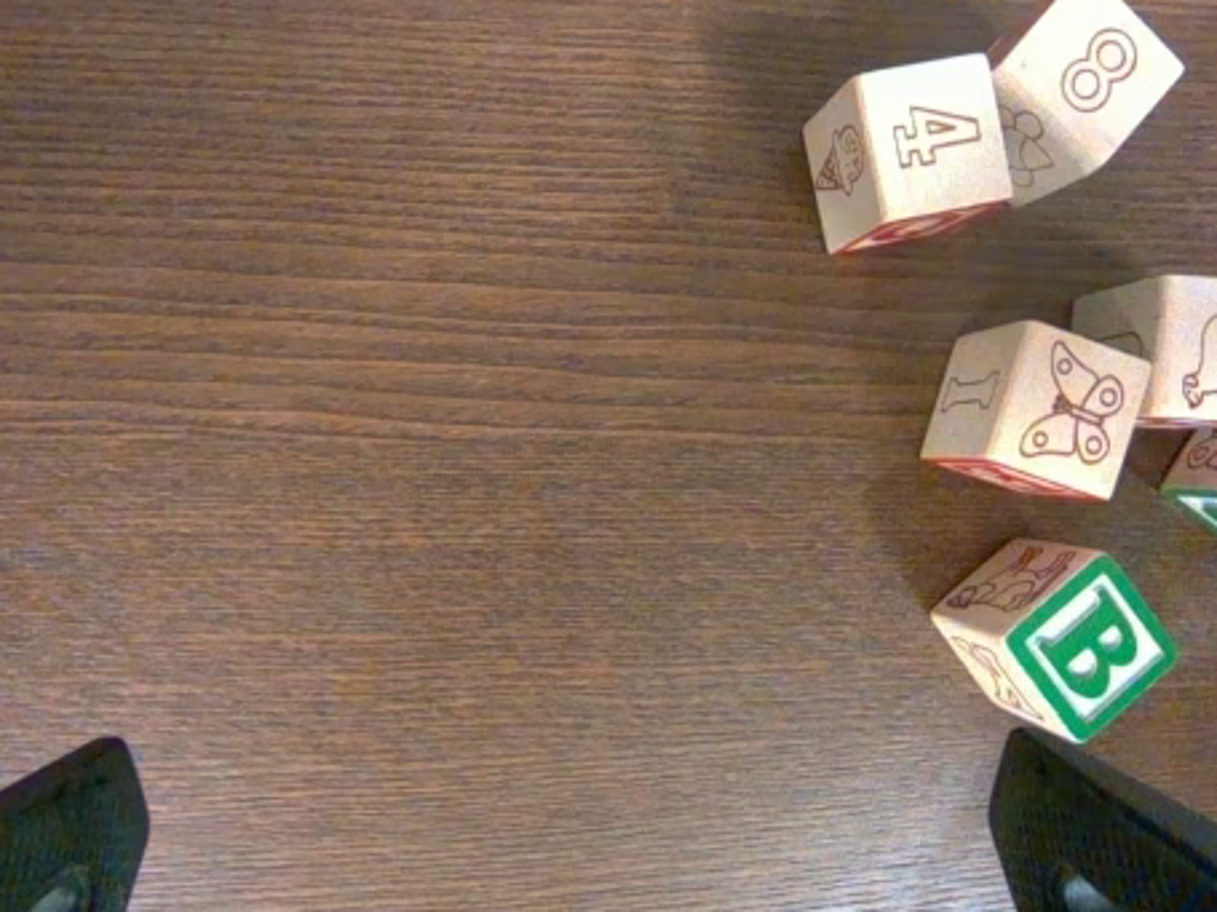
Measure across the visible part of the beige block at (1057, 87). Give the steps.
Actual size ~ 3.0 cm
Edges: (1017, 41), (1114, 152)
Size in pixels = sqrt((1114 - 1017)**2 + (152 - 41)**2) = 147 px
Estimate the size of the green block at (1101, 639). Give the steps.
Actual size ~ 2.8 cm
Edges: (1041, 691), (1143, 605)
Size in pixels = sqrt((1143 - 1041)**2 + (691 - 605)**2) = 133 px
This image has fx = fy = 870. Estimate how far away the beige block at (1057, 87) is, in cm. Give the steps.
Depth = focal length * actual size / size in pixels = 870 * 3.0 / 147 = 17.8 cm
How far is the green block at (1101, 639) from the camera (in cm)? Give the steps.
Depth = focal length * actual size / size in pixels = 870 * 2.8 / 133 = 18.3 cm
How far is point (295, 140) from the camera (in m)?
0.192
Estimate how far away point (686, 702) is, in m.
0.203
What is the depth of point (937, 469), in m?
0.208
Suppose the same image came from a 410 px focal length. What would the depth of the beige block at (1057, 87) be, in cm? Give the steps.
Depth = focal length * actual size / size in pixels = 410 * 3.0 / 147 = 8.4 cm
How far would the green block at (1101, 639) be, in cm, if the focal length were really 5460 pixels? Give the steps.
Depth = focal length * actual size / size in pixels = 5460 * 2.8 / 133 = 114.9 cm
